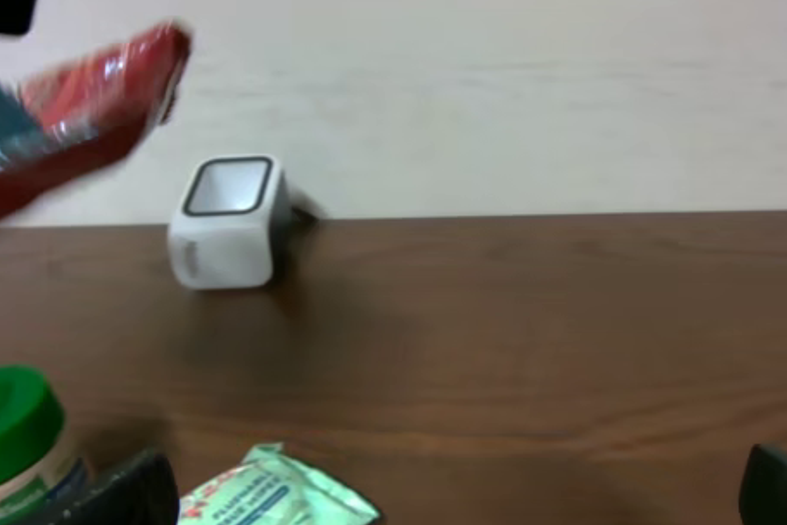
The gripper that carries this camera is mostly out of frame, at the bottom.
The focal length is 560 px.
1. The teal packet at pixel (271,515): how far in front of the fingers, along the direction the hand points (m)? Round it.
0.12 m
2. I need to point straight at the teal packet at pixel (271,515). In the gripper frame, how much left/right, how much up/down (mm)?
left 86 mm, then down 132 mm
